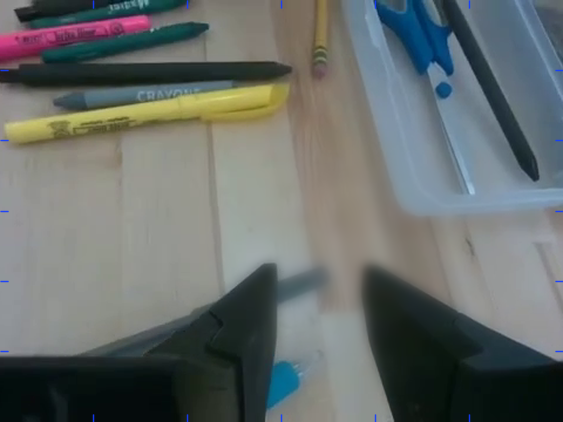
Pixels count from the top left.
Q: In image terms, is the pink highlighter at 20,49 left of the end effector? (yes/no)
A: yes
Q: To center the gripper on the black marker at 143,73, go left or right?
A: left
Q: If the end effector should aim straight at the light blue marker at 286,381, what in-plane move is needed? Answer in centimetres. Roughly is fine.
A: left 1cm, down 6cm
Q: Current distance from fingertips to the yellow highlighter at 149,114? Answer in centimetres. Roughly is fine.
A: around 13cm
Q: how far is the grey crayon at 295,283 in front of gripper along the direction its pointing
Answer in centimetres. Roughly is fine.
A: around 6cm
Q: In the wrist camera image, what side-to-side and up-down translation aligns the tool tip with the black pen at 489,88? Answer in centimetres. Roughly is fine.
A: right 13cm, up 5cm
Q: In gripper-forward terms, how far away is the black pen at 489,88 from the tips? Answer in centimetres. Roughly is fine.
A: around 17cm
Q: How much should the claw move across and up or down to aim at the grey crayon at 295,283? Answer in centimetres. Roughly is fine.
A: left 1cm, down 4cm
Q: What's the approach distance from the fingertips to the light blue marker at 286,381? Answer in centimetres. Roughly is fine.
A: around 3cm
